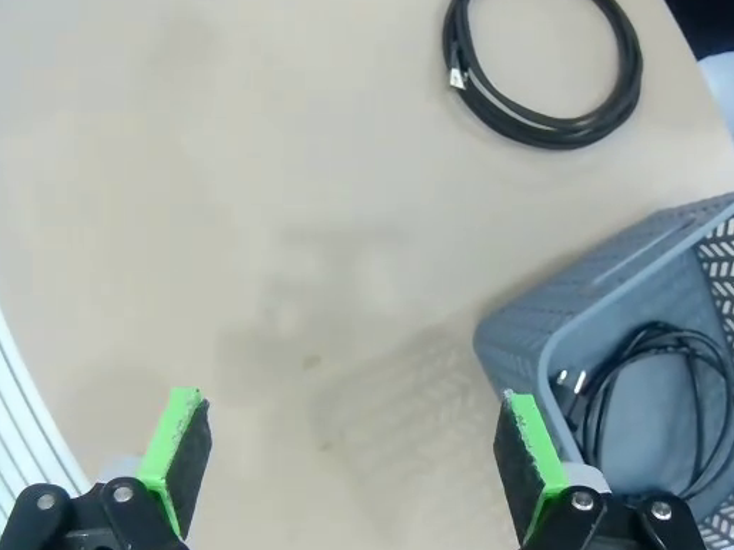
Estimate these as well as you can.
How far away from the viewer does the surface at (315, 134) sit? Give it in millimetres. ~331mm.
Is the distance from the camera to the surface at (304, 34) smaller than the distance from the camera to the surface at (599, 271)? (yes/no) No.
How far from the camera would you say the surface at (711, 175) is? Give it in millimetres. ~367mm.
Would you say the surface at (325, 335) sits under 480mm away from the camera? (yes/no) Yes.
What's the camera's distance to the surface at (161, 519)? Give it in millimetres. ~83mm.
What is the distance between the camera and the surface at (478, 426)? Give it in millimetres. ~346mm.
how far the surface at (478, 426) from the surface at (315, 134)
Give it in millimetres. ~228mm.
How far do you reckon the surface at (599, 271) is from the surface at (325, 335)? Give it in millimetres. ~176mm.
